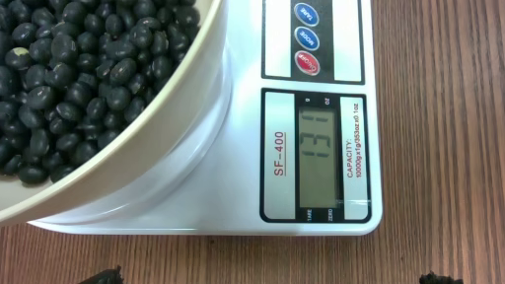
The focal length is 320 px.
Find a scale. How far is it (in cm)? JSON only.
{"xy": [270, 171], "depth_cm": 15.6}
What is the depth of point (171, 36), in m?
0.14
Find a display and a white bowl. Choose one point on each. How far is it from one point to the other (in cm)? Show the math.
Display: at (316, 119), depth ≈ 16.4 cm
White bowl: at (174, 105), depth ≈ 8.2 cm
Gap in the image plane ≈ 4.7 cm
Depth gap = 16.4 - 8.2 = 8.2 cm
Straight-line distance = sqrt(gap in the image plane^2 + depth gap^2) = sqrt(4.7^2 + 8.2^2) = 9.5 cm
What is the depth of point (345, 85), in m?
0.17
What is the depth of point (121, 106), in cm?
12.6
